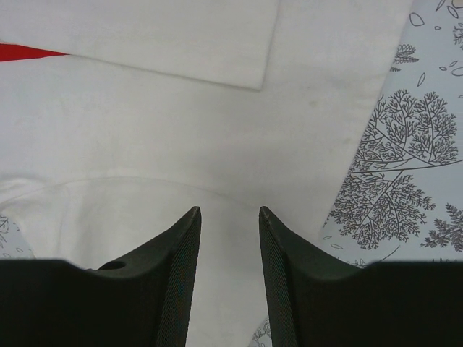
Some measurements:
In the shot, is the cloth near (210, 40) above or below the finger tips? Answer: Above
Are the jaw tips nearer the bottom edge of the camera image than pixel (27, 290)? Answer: No
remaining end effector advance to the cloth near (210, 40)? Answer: 8.9 centimeters
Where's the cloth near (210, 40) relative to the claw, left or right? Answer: Left
